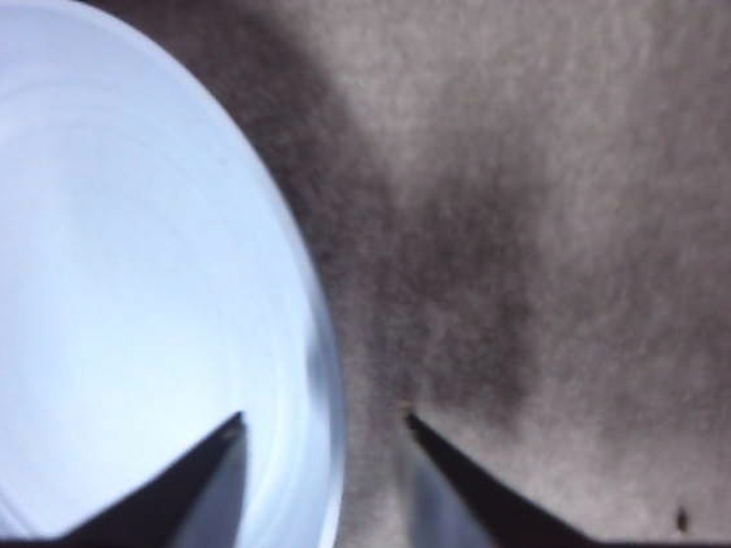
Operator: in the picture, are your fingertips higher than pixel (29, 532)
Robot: Yes.
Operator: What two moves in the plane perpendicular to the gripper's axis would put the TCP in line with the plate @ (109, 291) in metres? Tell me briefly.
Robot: Correction is 0.063 metres left and 0.016 metres up.
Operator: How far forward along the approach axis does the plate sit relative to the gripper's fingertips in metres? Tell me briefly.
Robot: I'd say 0.059 metres.
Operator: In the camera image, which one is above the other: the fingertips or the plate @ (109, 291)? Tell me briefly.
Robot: In the camera image, the plate @ (109, 291) is above the fingertips.
